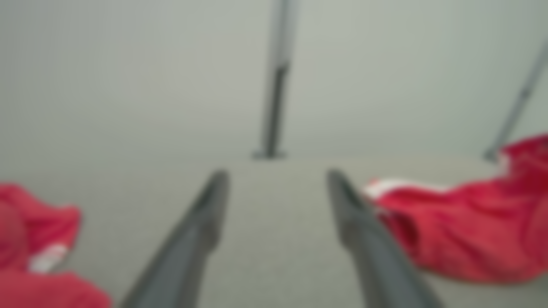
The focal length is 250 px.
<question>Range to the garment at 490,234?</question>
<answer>23.7 centimeters from the camera.</answer>
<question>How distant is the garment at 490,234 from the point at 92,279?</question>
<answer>37.6 centimeters or so.</answer>
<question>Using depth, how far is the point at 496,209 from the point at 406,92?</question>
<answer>The distance is about 62.1 centimeters.</answer>
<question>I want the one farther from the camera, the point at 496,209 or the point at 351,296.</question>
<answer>The point at 496,209.</answer>
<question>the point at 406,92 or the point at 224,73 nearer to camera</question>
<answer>That's the point at 224,73.</answer>
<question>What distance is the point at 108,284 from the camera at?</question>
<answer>It's 20.2 centimeters away.</answer>
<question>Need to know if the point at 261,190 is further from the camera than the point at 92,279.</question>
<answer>yep</answer>
